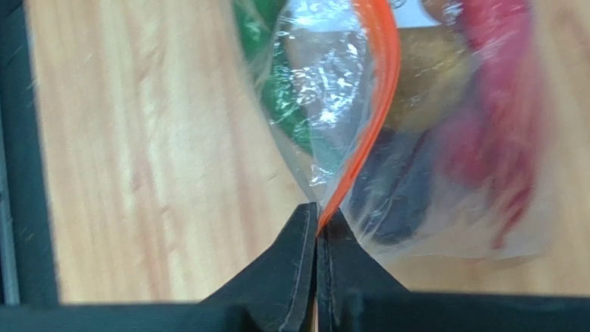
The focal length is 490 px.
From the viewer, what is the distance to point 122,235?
313 mm

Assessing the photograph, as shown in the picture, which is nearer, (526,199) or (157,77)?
(526,199)

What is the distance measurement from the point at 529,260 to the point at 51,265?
0.298 metres

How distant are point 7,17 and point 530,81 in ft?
1.189

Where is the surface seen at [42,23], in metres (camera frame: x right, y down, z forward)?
(-0.174, -0.099, 0.343)

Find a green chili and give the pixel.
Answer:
(253, 17)

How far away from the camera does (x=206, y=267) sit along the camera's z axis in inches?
12.04

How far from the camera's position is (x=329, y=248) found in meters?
0.111

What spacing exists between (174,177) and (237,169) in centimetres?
4.1

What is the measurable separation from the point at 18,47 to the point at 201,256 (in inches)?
7.75

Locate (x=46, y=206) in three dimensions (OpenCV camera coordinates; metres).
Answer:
(-0.160, 0.026, 0.322)

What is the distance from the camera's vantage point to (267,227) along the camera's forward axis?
12.11 inches

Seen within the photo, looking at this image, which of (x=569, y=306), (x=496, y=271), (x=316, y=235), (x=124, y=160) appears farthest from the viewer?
(x=124, y=160)

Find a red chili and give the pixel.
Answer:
[493, 62]

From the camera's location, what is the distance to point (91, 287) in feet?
1.013

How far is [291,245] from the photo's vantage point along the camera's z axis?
0.374 ft

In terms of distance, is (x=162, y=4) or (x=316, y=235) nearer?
(x=316, y=235)

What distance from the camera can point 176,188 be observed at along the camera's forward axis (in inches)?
12.44

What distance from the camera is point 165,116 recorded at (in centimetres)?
32.5
